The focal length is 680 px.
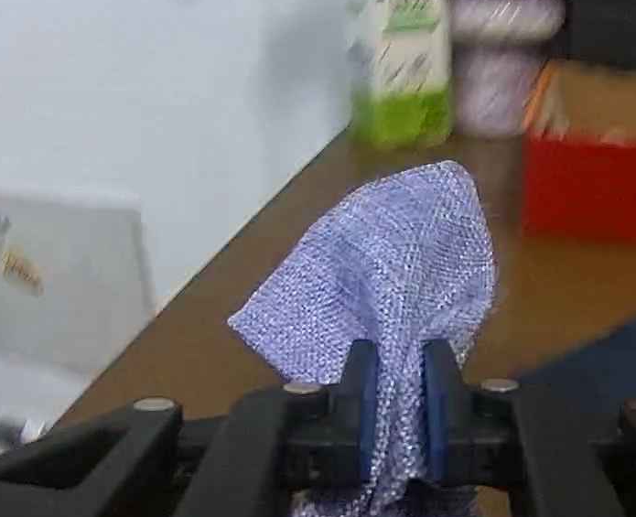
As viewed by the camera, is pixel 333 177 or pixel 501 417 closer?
pixel 501 417

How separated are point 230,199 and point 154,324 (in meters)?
0.551

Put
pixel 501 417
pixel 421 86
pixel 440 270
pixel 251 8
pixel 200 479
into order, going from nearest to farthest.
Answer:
pixel 200 479 → pixel 501 417 → pixel 440 270 → pixel 421 86 → pixel 251 8

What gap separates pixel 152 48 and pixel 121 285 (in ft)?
1.216

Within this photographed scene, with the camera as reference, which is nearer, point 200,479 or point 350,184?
point 200,479

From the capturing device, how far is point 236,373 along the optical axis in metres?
0.317

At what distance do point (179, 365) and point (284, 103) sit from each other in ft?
1.787

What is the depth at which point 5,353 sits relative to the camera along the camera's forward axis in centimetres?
121.2

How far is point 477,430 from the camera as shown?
0.099 meters

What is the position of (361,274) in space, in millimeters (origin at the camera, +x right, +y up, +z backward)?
(11, -4, -179)

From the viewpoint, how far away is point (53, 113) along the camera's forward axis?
93.5 centimetres

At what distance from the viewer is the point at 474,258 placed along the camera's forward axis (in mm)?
198

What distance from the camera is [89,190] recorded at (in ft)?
3.192

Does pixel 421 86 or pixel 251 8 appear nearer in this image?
pixel 421 86

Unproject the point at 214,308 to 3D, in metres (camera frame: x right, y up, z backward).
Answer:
(-0.057, -0.028, -0.373)

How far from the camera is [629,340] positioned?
25.9 cm

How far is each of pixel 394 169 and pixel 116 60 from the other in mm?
495

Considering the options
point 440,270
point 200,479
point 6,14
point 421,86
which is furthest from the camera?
point 6,14

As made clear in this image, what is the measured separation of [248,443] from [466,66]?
0.586 meters

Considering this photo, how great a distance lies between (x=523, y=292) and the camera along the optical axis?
36.1cm

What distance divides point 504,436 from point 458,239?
10.7 cm

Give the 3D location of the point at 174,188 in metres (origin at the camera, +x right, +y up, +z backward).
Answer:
(-0.198, 0.094, -0.920)

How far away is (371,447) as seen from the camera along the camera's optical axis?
0.106m
